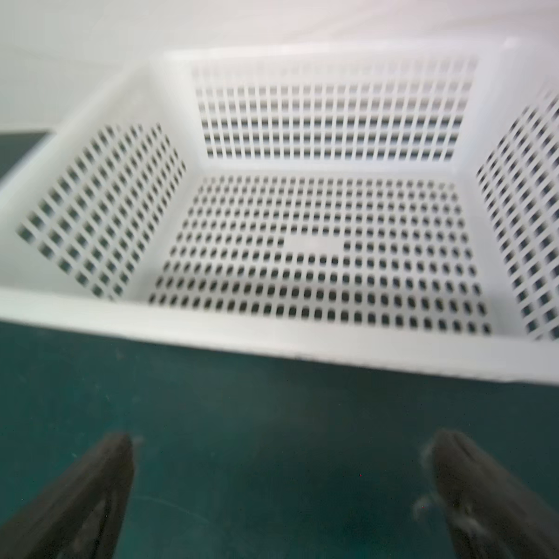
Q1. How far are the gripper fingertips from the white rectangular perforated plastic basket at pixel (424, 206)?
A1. 10.9 inches.

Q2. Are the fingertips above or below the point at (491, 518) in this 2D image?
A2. Above.

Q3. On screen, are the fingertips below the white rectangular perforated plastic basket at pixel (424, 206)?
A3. Yes.

